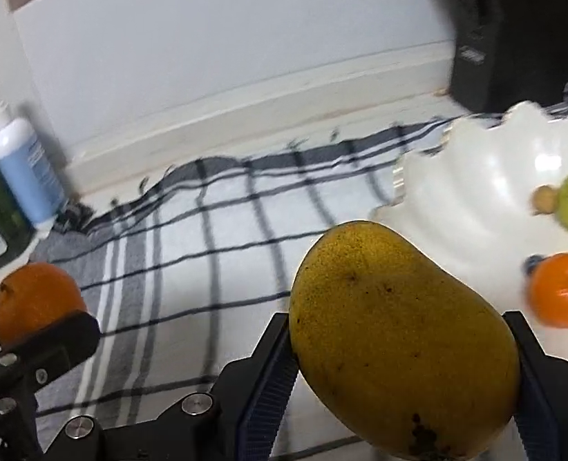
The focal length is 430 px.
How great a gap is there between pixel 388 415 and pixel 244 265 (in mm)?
266

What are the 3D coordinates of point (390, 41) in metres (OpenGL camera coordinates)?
(0.121, 0.230, -0.470)

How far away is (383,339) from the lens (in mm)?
89

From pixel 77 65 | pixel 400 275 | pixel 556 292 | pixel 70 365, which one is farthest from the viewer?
pixel 77 65

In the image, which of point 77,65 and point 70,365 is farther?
point 77,65

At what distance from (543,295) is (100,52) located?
1.608 ft

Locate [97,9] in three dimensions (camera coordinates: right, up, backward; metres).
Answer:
(-0.224, 0.234, -0.400)

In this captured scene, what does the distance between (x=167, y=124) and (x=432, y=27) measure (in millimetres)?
346

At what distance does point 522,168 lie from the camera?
296mm

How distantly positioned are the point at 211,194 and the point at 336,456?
28.5cm

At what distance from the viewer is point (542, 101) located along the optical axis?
1.328ft

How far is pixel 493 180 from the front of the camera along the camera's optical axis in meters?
0.299

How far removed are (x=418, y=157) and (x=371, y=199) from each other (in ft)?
0.290

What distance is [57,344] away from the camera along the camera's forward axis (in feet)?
0.447

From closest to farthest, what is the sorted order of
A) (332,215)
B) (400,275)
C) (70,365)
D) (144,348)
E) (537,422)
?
(537,422) → (400,275) → (70,365) → (144,348) → (332,215)

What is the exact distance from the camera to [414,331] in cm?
8.8

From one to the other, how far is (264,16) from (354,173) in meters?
0.211

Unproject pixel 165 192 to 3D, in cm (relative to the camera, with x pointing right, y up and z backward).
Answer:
(-12.6, 3.8, -43.8)

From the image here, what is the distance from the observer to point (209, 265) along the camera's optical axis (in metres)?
0.353

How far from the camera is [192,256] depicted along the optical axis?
367 millimetres

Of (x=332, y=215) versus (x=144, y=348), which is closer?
(x=144, y=348)

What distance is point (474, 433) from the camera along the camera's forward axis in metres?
0.076

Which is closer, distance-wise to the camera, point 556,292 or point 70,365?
point 70,365
